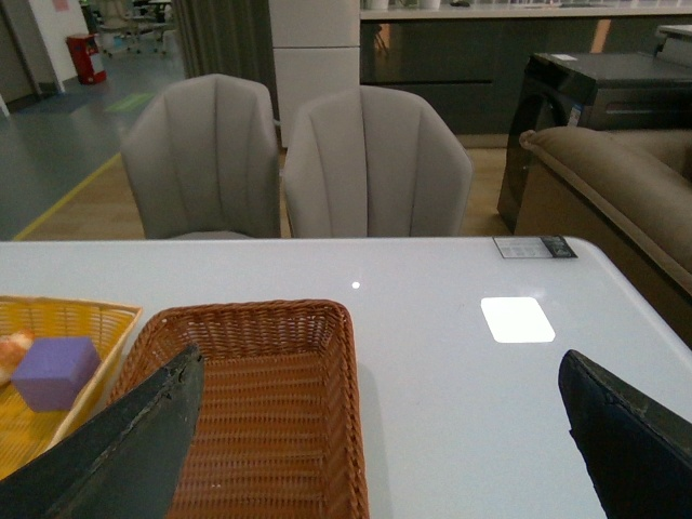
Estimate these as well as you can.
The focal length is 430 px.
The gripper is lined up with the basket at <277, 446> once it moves 7.9 centimetres left and 30.7 centimetres down.
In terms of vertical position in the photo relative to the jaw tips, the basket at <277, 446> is further down.
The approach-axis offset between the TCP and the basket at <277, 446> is 20.8 centimetres.
